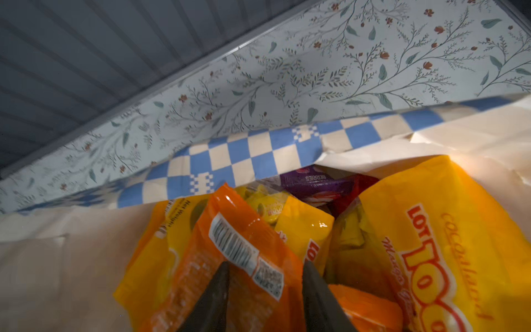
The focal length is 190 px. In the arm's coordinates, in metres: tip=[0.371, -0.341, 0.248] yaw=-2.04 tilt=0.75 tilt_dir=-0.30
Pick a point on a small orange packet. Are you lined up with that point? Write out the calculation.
Small orange packet: pixel (373, 314)
Going straight down, the gripper lands at: (285, 237)
Offset right in the image ≈ 0.058 m
Offset up in the image ≈ -0.024 m
Image right, in the arm's axes = (cos(yaw), sin(yaw)) = (cos(-2.04), sin(-2.04)) = (-0.452, -0.892)
Image up, in the arm's axes = (-sin(yaw), cos(yaw)) = (0.892, -0.452)
Move = offset right · image right + offset up · image up = 0.058 · (-0.452, -0.892) + (-0.024) · (0.892, -0.452) = (-0.048, -0.041) m
Target = tip + move = (0.371, -0.341) + (-0.048, -0.041) = (0.323, -0.382) m
Length of the move = √((-0.048)² + (-0.041)²) = 0.063 m
Lined up (within 0.02 m)? 0.063 ≥ 0.02, so no
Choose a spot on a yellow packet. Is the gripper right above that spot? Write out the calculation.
Yellow packet: pixel (450, 248)
Going straight down, the gripper lands at: (285, 237)
Offset right in the image ≈ 0.098 m
Offset up in the image ≈ 0.010 m (measured in the arm's xy plane; from this camera angle, the point appears below the landing spot)
Image right, in the arm's axes = (cos(yaw), sin(yaw)) = (cos(-2.04), sin(-2.04)) = (-0.452, -0.892)
Image up, in the arm's axes = (-sin(yaw), cos(yaw)) = (0.892, -0.452)
Move = offset right · image right + offset up · image up = 0.098 · (-0.452, -0.892) + 0.010 · (0.892, -0.452) = (-0.035, -0.092) m
Target = tip + move = (0.371, -0.341) + (-0.035, -0.092) = (0.336, -0.433) m
Length of the move = √((-0.035)² + (-0.092)²) = 0.098 m
Lined up (within 0.02 m)? 0.098 ≥ 0.02, so no
